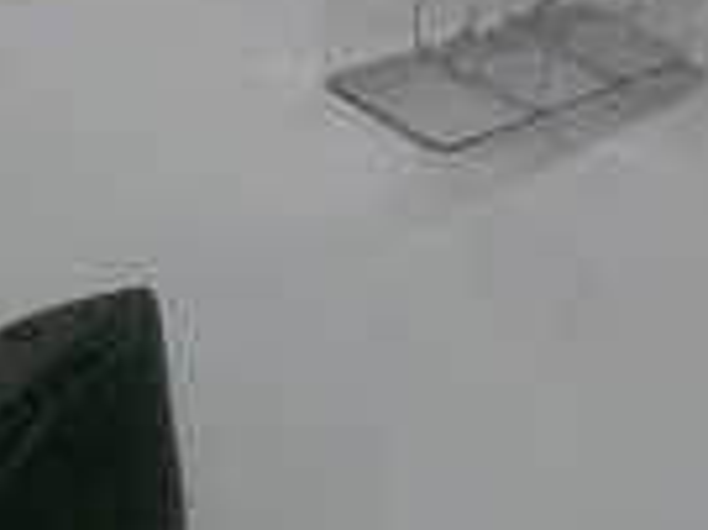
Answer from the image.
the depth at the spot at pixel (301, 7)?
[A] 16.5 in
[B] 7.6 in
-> A
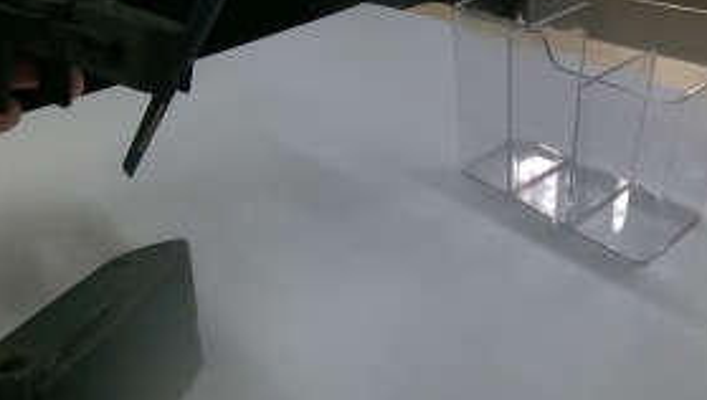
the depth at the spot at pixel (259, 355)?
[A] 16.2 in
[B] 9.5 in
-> B
